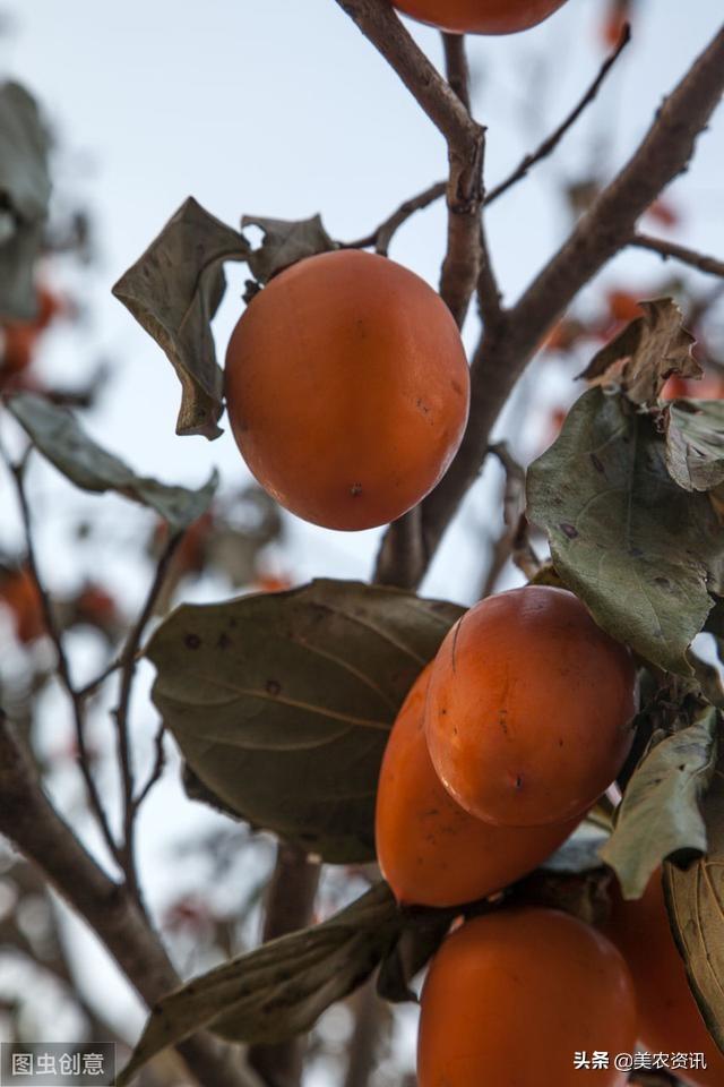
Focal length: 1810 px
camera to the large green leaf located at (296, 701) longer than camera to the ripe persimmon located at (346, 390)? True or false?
true
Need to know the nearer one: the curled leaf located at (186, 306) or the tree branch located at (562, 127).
That would be the curled leaf.
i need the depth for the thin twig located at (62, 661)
I'd estimate 58.3 centimetres.
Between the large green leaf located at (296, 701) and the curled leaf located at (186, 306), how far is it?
Approximately 12.2 centimetres.
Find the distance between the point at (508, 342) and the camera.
Around 54.3 centimetres.
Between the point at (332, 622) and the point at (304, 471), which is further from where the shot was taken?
The point at (332, 622) is further.
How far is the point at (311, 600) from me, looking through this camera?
About 49.9 centimetres.
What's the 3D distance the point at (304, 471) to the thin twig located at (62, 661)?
Roughly 19.1 centimetres.
